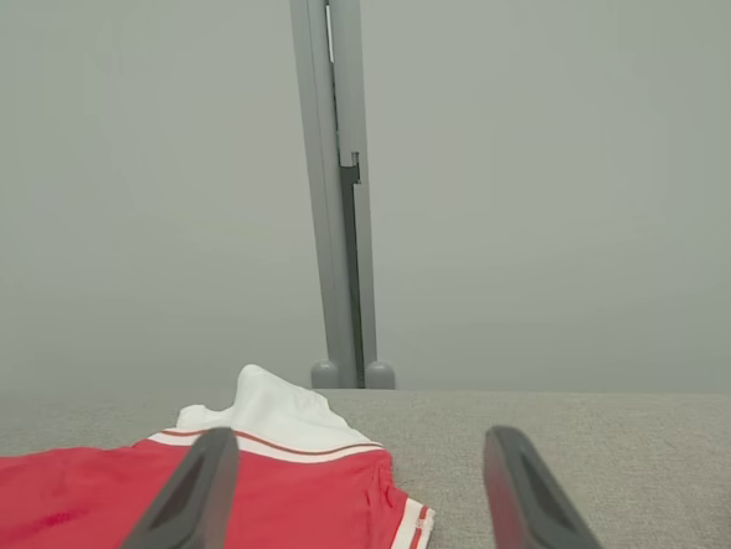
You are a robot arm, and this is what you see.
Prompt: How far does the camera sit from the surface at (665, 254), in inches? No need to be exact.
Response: Its depth is about 28 inches.

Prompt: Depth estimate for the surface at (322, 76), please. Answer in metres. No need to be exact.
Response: Close to 0.72 metres.

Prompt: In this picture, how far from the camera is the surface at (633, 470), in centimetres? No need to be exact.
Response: The camera is 35 centimetres from the surface at (633, 470).

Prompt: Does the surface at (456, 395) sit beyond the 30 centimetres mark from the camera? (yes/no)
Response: yes

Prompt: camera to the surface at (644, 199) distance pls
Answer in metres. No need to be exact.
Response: About 0.70 metres from the camera.

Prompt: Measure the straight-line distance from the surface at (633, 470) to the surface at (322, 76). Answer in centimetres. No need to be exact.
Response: roughly 53 centimetres

